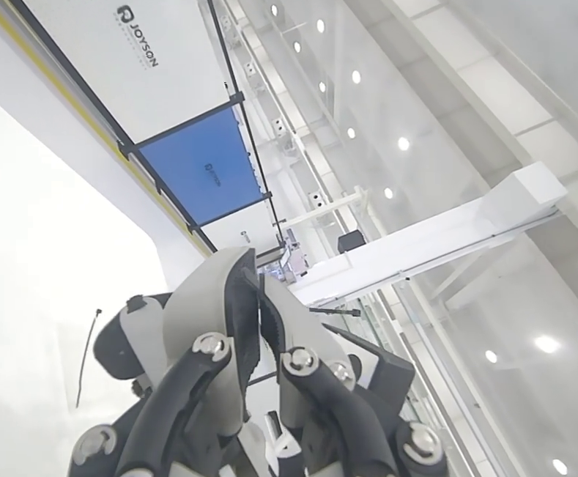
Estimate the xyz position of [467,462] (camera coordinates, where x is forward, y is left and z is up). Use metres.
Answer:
(4.564, -2.499, -3.143)

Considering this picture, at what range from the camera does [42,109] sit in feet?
5.307

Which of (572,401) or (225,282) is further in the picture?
(572,401)

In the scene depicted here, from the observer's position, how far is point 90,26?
1.793 metres

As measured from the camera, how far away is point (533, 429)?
3.769 m

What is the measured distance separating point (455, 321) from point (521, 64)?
3076 mm

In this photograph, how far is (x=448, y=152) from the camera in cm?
397.2

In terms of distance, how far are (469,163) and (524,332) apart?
188.2cm

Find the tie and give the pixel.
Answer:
[334, 310]

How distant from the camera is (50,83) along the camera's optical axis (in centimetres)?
180.3

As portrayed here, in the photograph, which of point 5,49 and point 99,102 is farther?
point 99,102

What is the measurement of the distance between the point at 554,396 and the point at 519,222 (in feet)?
6.652

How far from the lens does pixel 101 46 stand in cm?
188.8

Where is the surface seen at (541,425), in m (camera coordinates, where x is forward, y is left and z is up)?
(3.663, -2.766, -2.050)

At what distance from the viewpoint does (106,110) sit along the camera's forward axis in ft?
7.124

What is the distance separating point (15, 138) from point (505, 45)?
4.050m

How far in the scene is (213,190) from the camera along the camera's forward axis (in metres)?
3.173

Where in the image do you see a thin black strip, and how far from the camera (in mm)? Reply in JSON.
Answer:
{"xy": [84, 362], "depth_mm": 336}

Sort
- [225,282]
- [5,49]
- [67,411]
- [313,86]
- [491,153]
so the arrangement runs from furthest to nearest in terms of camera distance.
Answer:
[313,86] > [491,153] > [5,49] > [67,411] > [225,282]
